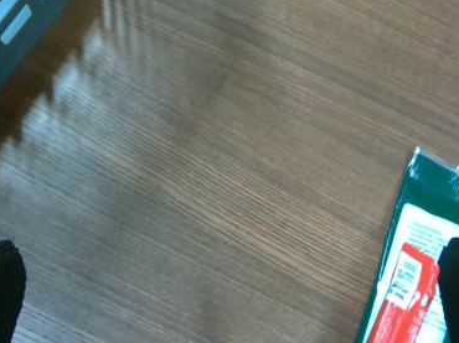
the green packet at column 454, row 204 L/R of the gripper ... Right.
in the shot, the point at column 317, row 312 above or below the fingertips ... Below.
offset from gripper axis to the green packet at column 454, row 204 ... Right: 16.2 cm, down: 11.2 cm.
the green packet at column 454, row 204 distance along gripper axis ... 16.7 cm.
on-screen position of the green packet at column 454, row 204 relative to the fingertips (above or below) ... Above.
